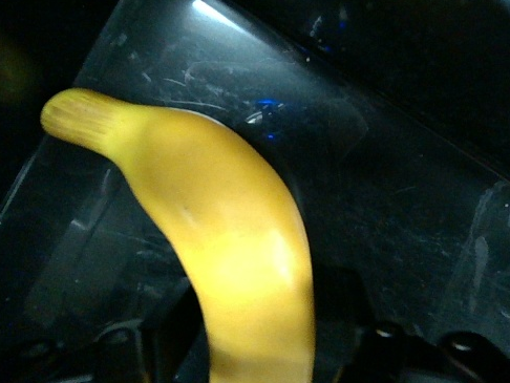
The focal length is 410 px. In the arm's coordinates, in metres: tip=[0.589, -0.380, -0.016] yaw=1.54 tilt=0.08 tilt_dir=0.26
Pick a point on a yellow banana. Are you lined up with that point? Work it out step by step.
Yellow banana: pixel (225, 242)
Where the gripper would land: (270, 294)
Gap right in the picture: about -0.011 m
Gap up in the picture: about 0.040 m
Picture right, in the arm's axes = (cos(yaw), sin(yaw)) = (cos(1.54), sin(1.54)) = (0.031, 1.000)
Picture up, in the arm's axes = (-sin(yaw), cos(yaw)) = (-1.000, 0.031)
Move = gap right * picture right + gap up * picture up = -0.011 * (0.031, 1.000) + 0.040 * (-1.000, 0.031) = (-0.040, -0.010) m
Goal = tip + move = (0.589, -0.380) + (-0.040, -0.010) = (0.549, -0.390) m
Distance to move = sqrt((-0.040)^2 + (-0.010)^2) = 0.041 m
Lined up (within 0.02 m)? 0.041 >= 0.02, so no
